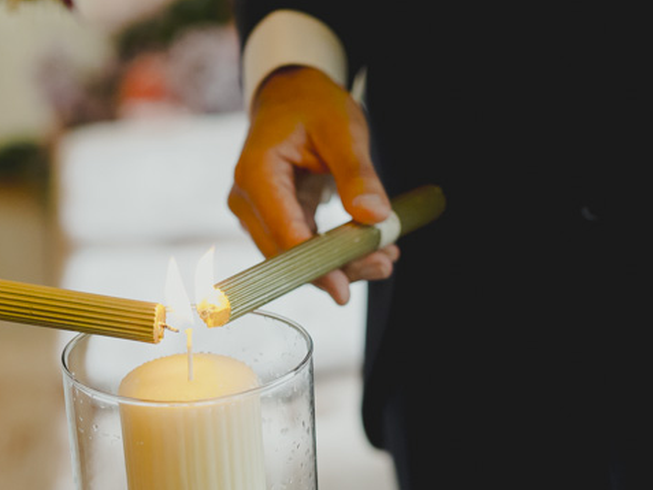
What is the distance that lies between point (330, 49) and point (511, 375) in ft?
1.17

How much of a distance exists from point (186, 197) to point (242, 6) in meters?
2.44

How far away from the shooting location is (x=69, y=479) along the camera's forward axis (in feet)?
8.15

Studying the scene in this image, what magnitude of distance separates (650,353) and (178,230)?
8.21ft

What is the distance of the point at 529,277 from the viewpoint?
3.29 ft

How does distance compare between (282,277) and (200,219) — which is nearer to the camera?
(282,277)

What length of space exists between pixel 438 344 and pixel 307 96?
278 mm

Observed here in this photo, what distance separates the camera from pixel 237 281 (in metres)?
0.61

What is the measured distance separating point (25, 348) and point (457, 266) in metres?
2.30

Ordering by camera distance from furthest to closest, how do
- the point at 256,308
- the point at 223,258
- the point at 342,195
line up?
the point at 223,258, the point at 342,195, the point at 256,308

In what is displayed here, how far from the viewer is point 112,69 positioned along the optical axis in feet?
10.9

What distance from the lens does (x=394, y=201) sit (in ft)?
2.87

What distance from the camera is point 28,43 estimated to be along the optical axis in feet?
11.2

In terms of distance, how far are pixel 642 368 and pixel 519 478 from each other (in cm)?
18

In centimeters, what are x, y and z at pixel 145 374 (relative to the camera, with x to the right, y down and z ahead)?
(-10, 7, 58)

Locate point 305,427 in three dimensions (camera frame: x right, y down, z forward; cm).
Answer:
(-1, 10, 60)

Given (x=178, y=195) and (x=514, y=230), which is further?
(x=178, y=195)

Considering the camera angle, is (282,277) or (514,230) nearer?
(282,277)

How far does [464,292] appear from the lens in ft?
3.43

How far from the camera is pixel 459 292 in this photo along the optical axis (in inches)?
41.3

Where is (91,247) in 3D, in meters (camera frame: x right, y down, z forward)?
(-0.72, 0.01, 3.26)

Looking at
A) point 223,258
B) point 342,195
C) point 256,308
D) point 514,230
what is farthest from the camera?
point 223,258

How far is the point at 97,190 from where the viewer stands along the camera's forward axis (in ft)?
11.6
